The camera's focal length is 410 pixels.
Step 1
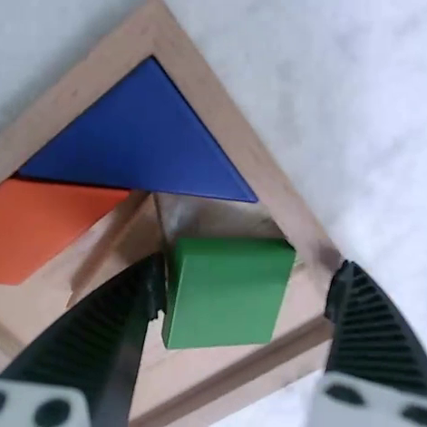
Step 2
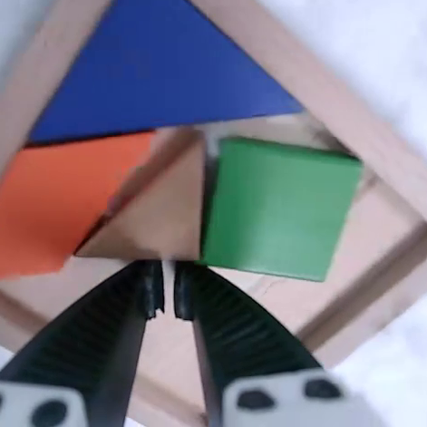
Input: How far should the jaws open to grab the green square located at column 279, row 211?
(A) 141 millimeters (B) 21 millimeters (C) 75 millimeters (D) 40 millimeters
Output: D
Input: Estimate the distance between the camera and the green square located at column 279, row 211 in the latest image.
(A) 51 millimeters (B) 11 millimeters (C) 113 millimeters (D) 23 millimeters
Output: C
